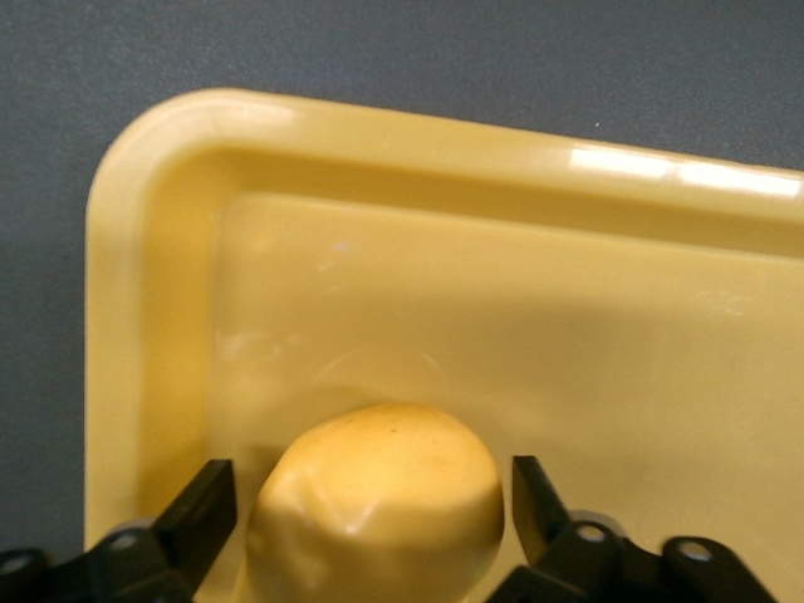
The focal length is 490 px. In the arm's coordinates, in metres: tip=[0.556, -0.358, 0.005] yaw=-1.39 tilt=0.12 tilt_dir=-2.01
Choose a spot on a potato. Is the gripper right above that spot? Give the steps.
Potato: at (377, 501)
Going straight down, the gripper lands at: (375, 490)
Gap right in the image ≈ -0.001 m
Gap up in the image ≈ 0.017 m, after correcting for the viewing angle (in raw pixels, the point is below the landing spot)
Image right, in the arm's axes = (cos(yaw), sin(yaw)) = (cos(-1.39), sin(-1.39)) = (0.180, -0.984)
Image up, in the arm's axes = (-sin(yaw), cos(yaw)) = (0.984, 0.180)
Move = gap right × image right + gap up × image up = -0.001 × (0.180, -0.984) + 0.017 × (0.984, 0.180) = (0.017, 0.004) m
New position = tip + move = (0.556, -0.358) + (0.017, 0.004) = (0.573, -0.354) m
Length of the move = √(0.017² + 0.004²) = 0.017 m
Lined up (within 0.02 m)? 0.017 < 0.02, so yes
